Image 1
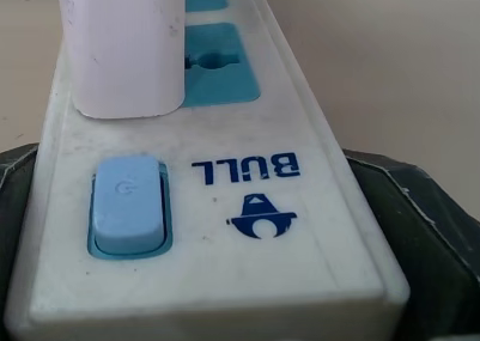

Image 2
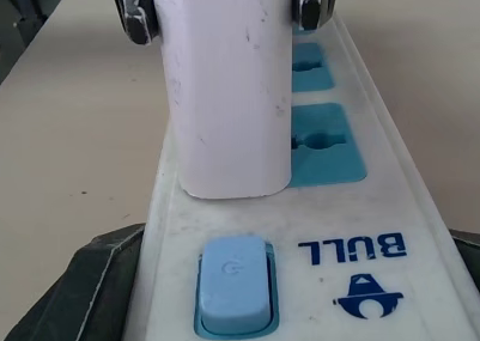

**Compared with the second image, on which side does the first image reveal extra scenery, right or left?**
right

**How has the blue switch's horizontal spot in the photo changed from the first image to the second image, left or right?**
right

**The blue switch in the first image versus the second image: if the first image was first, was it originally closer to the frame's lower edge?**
no

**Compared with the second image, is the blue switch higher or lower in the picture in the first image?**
higher

